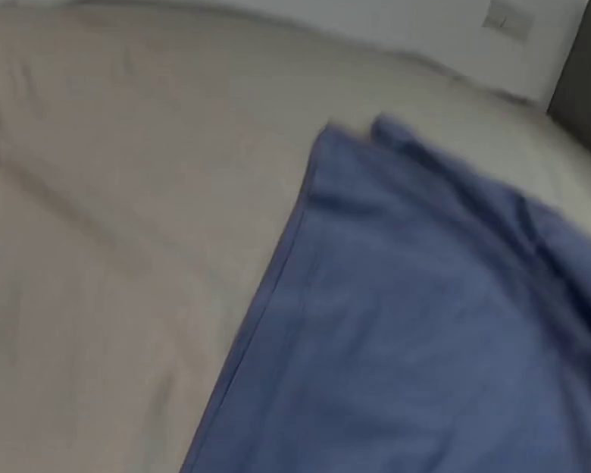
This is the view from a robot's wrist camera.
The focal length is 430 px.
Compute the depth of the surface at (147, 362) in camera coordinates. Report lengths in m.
0.181
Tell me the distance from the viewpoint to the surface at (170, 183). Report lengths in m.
0.305
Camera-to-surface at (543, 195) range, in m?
0.545
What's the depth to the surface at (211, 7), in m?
1.130
